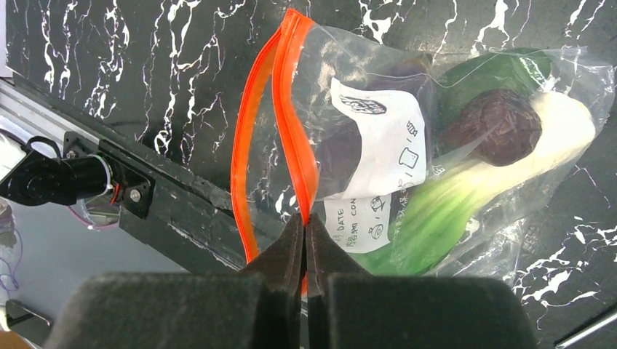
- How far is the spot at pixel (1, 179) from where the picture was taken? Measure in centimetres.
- 35.4 centimetres
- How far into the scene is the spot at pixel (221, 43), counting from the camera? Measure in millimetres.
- 372 millimetres
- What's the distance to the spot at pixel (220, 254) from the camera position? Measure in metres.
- 0.440 metres
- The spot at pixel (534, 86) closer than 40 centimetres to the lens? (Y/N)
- Y
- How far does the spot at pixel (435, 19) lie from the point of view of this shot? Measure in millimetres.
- 281 millimetres
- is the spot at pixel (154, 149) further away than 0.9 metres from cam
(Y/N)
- N
